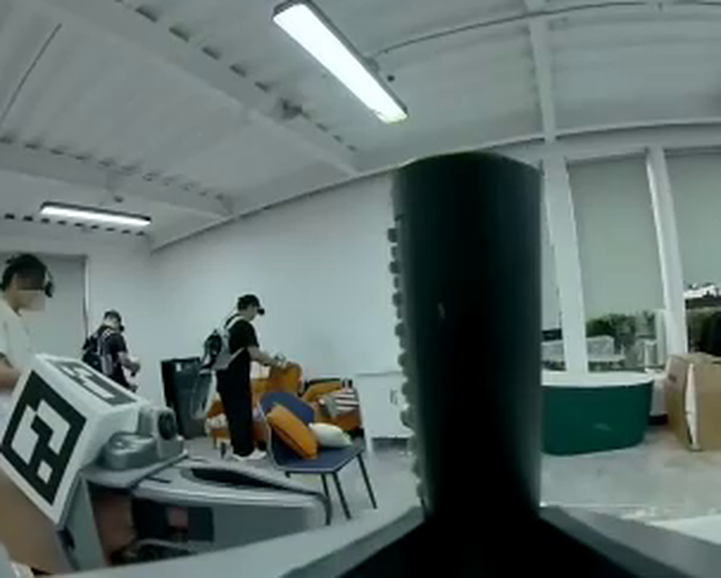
The range from the camera to the surface at (577, 8) is 135 cm.
In terms of distance to the camera, between the surface at (348, 158) and the surface at (605, 193) the larger belongs to the surface at (348, 158).
The surface at (308, 103) is at a depth of 266 cm.
From the look of it, the surface at (691, 51) is 153 cm from the camera.
The estimated depth of the surface at (396, 151) from the camera is 328 cm.
The distance between the lens and the surface at (617, 177) is 258 cm.
